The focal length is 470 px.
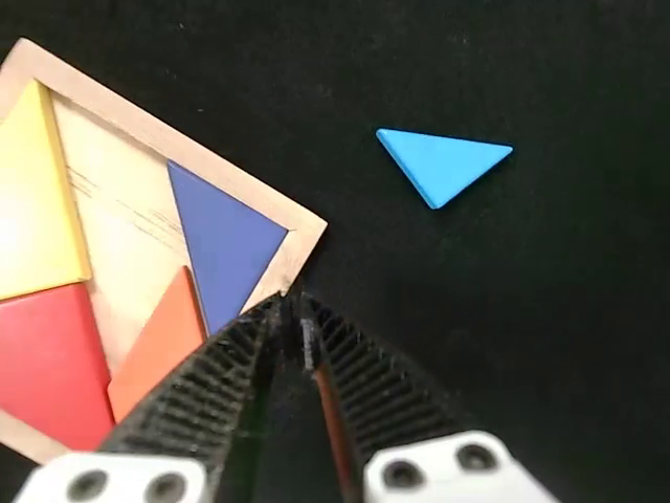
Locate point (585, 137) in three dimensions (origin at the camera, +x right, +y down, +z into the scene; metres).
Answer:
(0.086, -0.041, 0.171)

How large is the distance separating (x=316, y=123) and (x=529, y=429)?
0.437 feet

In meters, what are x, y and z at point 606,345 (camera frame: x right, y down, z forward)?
(0.094, 0.034, 0.172)

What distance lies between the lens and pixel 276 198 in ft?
0.524

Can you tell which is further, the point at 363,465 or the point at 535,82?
the point at 535,82

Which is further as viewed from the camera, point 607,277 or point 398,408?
point 607,277

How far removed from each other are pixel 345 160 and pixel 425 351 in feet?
0.241

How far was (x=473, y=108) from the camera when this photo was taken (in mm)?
168

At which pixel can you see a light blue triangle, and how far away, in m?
(445, 163), 0.162 m

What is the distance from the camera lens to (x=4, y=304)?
0.156 m

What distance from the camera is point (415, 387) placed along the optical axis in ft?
0.310

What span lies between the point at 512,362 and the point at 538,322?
0.017 meters

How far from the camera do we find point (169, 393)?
3.62 inches

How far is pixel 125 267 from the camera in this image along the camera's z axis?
0.532 feet

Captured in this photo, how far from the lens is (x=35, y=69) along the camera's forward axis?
0.510 feet

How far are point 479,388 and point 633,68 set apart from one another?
12.9 cm

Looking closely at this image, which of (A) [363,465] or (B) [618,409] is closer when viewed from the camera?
(A) [363,465]

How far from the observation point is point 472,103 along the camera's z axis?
16.8 centimetres
